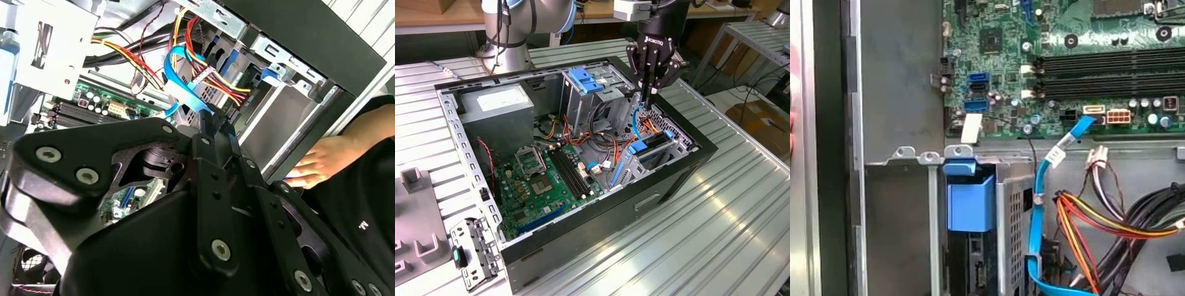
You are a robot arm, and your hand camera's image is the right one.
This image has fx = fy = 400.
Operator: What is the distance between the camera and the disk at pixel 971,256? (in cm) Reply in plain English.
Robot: In camera coordinates, the disk at pixel 971,256 has a depth of 22.5 cm.
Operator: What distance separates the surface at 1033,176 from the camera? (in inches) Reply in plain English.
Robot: From the lens, the surface at 1033,176 is about 11.7 in away.
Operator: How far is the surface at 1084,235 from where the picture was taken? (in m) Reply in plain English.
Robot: The surface at 1084,235 appears at a camera distance of 0.349 m.
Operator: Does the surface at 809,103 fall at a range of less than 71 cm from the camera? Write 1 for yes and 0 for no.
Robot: 1
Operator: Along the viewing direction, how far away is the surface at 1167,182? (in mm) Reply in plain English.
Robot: Looking through the camera, the surface at 1167,182 is about 325 mm away.
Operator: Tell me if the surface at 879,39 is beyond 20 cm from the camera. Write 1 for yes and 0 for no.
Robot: 1
